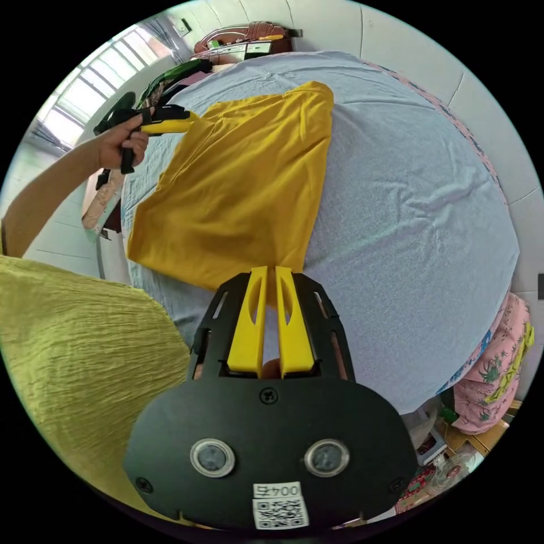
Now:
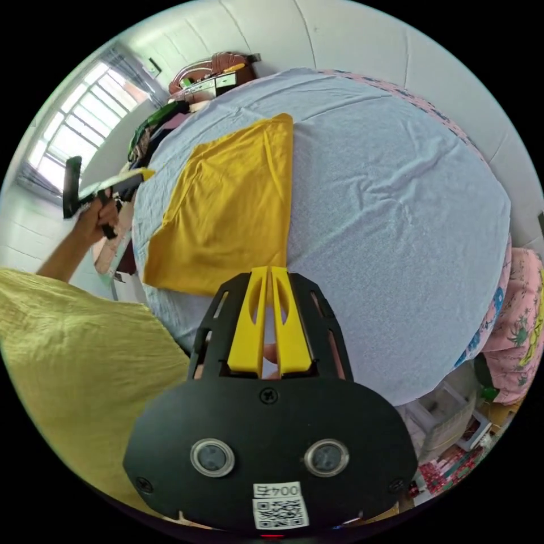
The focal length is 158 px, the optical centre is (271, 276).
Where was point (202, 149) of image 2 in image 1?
[221, 106]
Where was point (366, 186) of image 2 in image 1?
[406, 197]
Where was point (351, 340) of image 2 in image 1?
[357, 359]
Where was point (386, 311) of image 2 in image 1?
[396, 336]
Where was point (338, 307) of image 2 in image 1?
[353, 325]
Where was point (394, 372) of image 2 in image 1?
[386, 392]
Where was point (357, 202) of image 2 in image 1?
[396, 212]
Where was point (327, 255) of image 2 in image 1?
[354, 265]
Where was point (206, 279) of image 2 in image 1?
[201, 266]
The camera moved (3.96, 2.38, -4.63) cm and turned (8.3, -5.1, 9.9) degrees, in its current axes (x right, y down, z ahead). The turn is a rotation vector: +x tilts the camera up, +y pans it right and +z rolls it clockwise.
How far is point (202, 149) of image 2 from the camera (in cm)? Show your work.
In image 1: (221, 106)
Lens distortion: too large to triangulate
Estimated depth ≈ 35.2 cm
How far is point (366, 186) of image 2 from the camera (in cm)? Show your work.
In image 1: (406, 197)
Lens distortion: too large to triangulate
Estimated depth ≈ 22.8 cm
